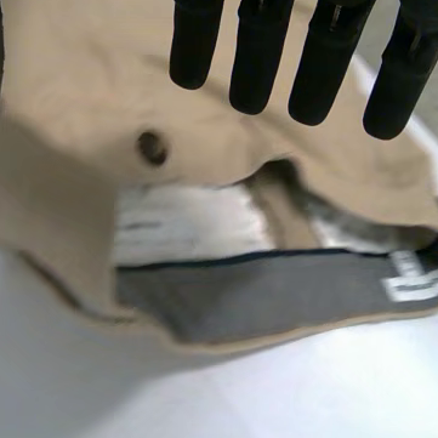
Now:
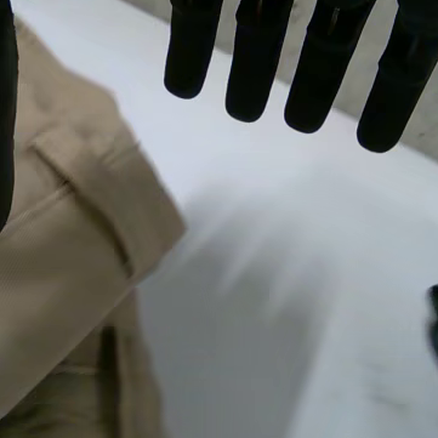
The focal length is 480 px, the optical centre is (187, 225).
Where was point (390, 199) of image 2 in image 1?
out of view
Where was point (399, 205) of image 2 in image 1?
out of view
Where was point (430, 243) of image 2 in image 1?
out of view
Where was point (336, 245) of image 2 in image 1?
out of view
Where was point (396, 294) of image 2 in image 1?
out of view
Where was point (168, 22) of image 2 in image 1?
hidden
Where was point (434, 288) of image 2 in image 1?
out of view
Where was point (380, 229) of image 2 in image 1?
out of view
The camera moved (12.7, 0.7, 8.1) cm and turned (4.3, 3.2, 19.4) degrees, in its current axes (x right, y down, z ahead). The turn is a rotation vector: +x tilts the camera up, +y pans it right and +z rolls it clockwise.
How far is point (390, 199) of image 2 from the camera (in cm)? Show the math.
Same point in image 1: out of view, so can't triangulate
Depth ≈ 37.8 cm
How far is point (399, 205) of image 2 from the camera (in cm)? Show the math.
Same point in image 1: out of view, so can't triangulate
Depth ≈ 37.3 cm
